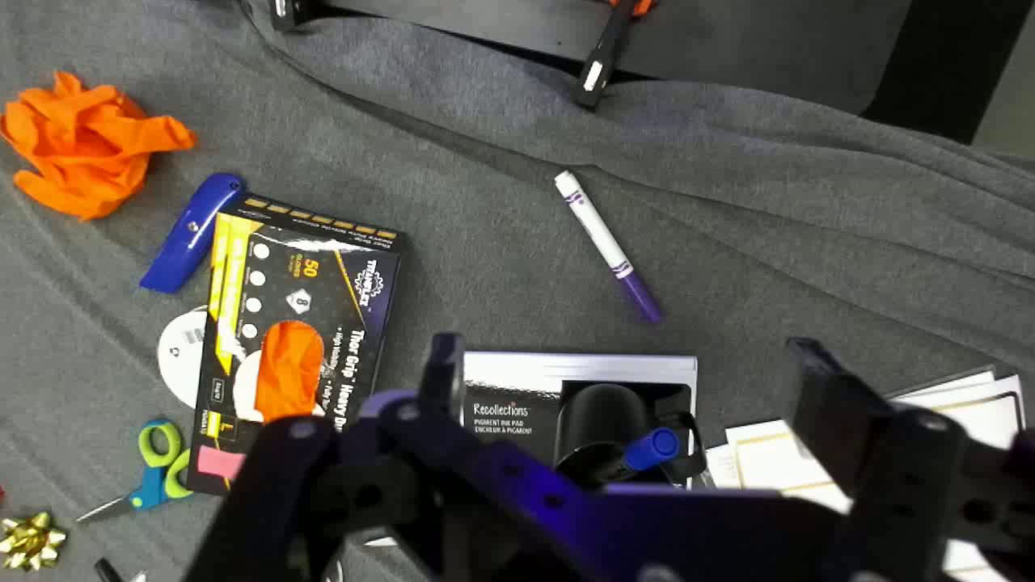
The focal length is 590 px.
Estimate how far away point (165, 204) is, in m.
0.51
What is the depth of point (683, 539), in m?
0.08
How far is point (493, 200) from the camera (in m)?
0.47
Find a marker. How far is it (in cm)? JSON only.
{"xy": [576, 199], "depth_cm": 44.6}
